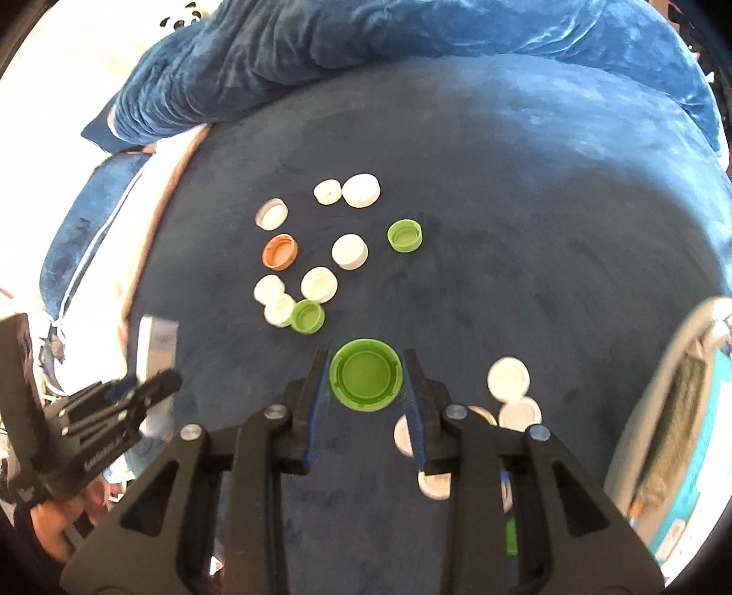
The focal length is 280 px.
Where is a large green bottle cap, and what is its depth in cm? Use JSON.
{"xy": [366, 380], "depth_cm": 11.6}
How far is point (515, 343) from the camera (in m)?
0.183
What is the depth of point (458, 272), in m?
0.221
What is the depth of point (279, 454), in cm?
6.6
